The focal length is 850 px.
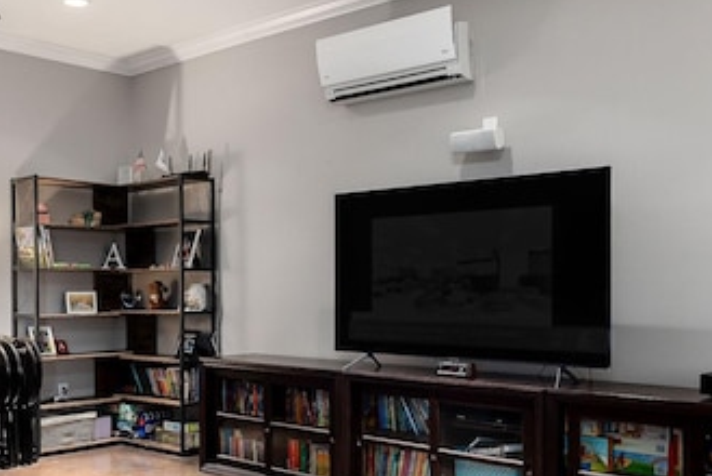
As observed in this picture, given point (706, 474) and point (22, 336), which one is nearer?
point (706, 474)

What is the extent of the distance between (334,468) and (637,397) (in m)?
1.57

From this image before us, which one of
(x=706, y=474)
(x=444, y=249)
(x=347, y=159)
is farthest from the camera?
(x=347, y=159)

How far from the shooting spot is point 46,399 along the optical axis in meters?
5.39

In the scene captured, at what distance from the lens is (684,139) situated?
3.85m

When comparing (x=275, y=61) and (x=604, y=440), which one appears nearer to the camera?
(x=604, y=440)

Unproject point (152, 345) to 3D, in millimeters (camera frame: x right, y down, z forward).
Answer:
(-1435, 755, 5836)

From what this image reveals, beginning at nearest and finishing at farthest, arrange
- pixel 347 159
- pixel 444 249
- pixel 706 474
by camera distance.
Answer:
pixel 706 474 < pixel 444 249 < pixel 347 159

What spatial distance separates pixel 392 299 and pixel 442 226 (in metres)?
0.46

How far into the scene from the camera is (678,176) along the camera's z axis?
3.86m

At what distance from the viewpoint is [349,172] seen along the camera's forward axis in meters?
4.89

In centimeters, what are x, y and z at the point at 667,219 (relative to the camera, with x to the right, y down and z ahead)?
(132, -7, 388)

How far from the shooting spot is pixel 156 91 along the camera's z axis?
6.01 meters

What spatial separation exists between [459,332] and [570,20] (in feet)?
5.03

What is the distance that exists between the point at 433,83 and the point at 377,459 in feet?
6.34

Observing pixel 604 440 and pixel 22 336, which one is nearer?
pixel 604 440

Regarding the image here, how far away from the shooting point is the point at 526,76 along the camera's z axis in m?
4.29

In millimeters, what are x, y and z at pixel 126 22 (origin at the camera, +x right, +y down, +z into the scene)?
(-1420, -1326, 5206)

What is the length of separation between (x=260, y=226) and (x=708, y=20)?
8.74 ft

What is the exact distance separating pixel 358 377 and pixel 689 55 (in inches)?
80.0

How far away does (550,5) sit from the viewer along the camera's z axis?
167 inches

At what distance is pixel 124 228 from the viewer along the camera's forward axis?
18.8ft

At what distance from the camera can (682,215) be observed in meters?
3.84
